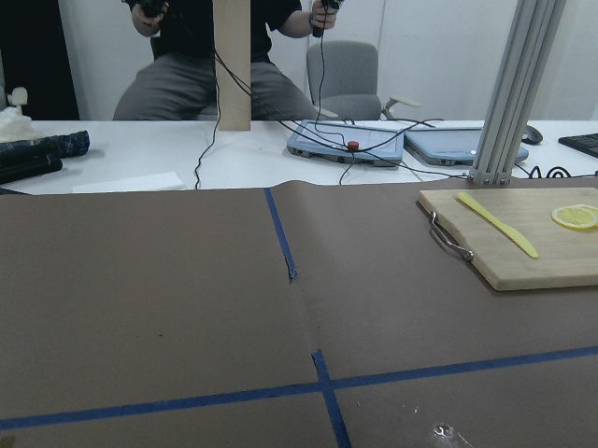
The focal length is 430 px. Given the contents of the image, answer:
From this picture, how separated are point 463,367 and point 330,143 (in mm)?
804

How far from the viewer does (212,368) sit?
386mm

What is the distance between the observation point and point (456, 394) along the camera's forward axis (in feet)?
1.235

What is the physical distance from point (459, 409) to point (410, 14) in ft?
8.439

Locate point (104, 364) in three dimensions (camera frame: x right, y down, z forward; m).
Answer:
(-0.172, 0.122, 0.382)

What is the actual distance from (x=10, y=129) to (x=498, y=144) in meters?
1.081

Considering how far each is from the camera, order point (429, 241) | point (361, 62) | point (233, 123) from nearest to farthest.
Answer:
point (429, 241) → point (233, 123) → point (361, 62)

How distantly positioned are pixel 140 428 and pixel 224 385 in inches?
2.85

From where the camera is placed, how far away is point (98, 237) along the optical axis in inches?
21.83

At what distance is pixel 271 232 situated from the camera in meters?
0.588

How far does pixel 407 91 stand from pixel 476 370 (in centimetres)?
257.2

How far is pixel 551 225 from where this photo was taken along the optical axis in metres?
0.616

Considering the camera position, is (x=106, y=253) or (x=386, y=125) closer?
(x=106, y=253)

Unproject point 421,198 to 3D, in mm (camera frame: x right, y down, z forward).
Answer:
(191, -44, 678)

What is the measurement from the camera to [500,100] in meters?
0.679

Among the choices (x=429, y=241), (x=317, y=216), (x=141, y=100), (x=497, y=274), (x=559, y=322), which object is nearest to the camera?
(x=559, y=322)

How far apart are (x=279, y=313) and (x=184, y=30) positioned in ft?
4.488

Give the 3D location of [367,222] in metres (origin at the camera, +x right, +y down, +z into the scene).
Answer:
(0.098, -0.006, 0.628)

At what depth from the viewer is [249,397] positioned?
36.2 cm

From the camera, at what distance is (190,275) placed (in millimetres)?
498

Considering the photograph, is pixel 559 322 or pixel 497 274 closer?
pixel 559 322

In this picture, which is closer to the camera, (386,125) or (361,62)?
(386,125)

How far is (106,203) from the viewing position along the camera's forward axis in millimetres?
632
